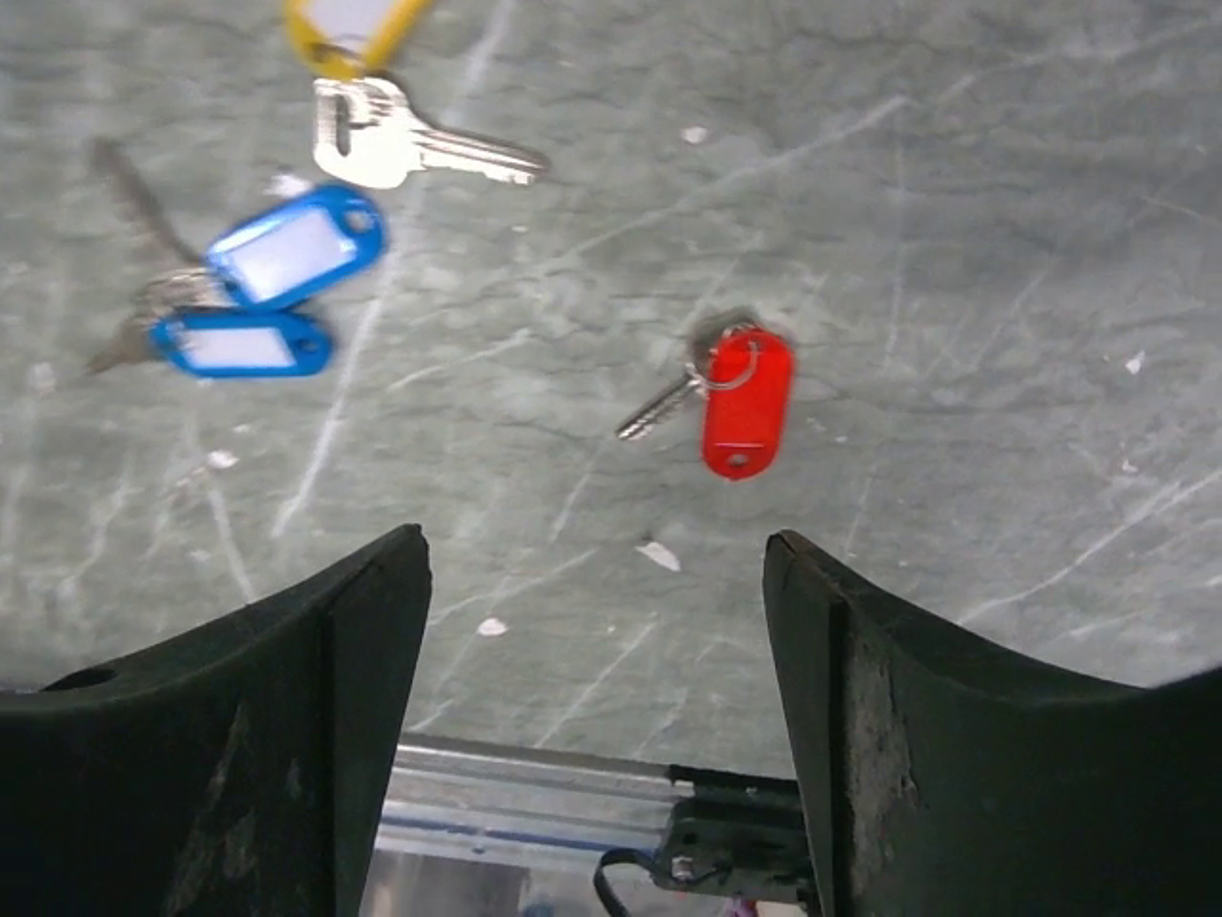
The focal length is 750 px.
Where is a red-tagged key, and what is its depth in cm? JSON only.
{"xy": [753, 362], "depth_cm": 20.0}
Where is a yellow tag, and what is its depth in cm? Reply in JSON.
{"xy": [346, 39], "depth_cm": 16.0}
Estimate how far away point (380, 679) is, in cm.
12.3
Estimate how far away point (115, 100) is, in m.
0.172
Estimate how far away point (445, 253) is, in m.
0.191
